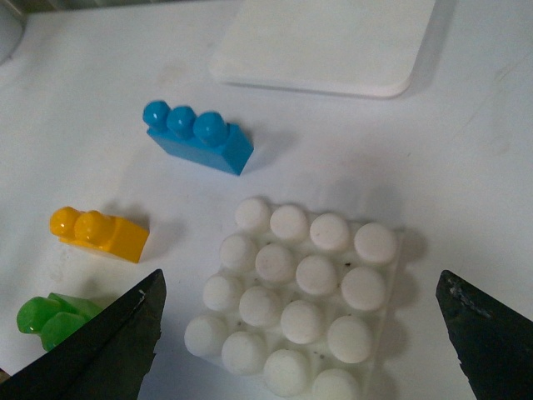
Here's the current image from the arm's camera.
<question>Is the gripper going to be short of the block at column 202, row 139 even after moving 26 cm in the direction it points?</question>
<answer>Nope.</answer>
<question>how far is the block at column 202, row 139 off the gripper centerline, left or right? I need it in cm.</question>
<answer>6.1 left</answer>
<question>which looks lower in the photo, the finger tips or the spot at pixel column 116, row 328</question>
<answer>The spot at pixel column 116, row 328.</answer>
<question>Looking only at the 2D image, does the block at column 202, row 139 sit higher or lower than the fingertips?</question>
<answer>Higher.</answer>
